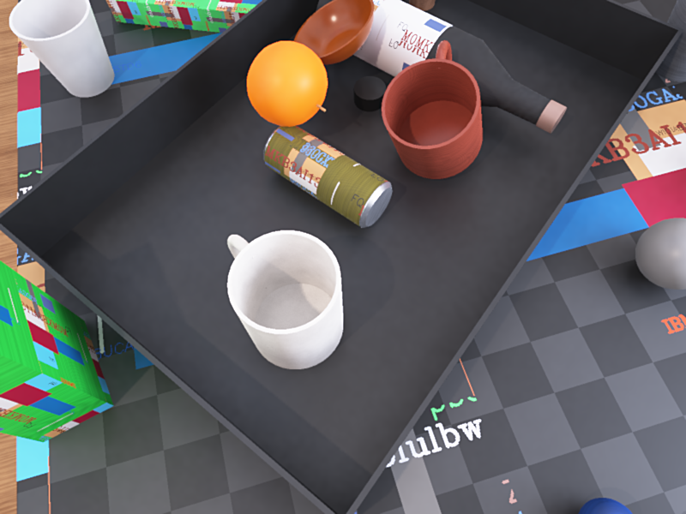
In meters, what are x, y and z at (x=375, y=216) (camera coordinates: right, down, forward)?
(0.032, -0.041, 0.517)

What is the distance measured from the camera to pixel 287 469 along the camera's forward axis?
429 mm

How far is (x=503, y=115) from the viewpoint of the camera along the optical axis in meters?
0.595

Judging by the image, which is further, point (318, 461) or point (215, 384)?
point (215, 384)

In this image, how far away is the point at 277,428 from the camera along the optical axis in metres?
0.443

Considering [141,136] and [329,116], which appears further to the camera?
[329,116]

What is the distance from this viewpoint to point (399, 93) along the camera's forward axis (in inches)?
20.30

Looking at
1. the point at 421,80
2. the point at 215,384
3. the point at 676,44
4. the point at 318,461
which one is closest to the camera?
the point at 318,461

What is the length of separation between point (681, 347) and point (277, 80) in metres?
0.445

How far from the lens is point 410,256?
0.515 meters

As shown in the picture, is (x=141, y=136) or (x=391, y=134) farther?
(x=141, y=136)

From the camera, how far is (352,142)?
0.582 meters

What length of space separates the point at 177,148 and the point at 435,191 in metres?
0.294

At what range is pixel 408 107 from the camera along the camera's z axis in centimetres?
55.0

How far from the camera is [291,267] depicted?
0.468 meters

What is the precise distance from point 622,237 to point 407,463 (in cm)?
31.5

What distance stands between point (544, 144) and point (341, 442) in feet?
1.280

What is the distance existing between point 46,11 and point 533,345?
2.102 ft

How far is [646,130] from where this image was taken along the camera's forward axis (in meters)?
0.585

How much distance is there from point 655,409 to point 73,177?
1.902 feet

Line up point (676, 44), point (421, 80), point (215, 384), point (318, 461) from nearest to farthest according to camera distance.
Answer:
1. point (318, 461)
2. point (215, 384)
3. point (421, 80)
4. point (676, 44)

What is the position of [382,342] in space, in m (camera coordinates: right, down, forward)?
(0.037, 0.079, 0.476)

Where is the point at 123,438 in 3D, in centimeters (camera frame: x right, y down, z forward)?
(-19.1, 15.8, 44.5)
